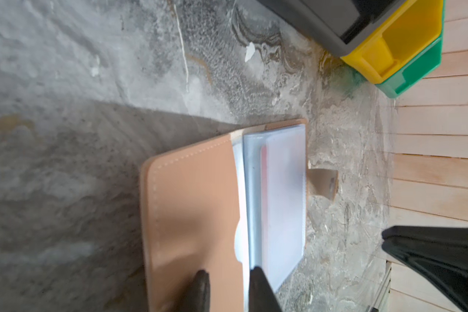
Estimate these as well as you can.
Measure the sideways offset of the tan cover at <192, 204> from the jaws. Answer in millimeters. Roughly is fine.

left 13 mm

In the approach direction, what's the distance between the fingertips and the tan cover at <192, 204>? Answer in millimeters. Roughly is fine.

15 mm

Wrist camera view: which way, up or down, to aim the gripper at the tan cover at <192, 204>?
A) down B) up

B)

